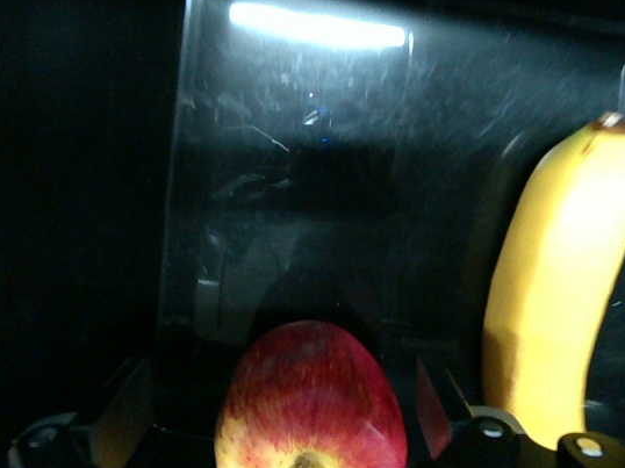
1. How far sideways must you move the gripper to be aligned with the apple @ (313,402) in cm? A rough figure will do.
right: 1 cm
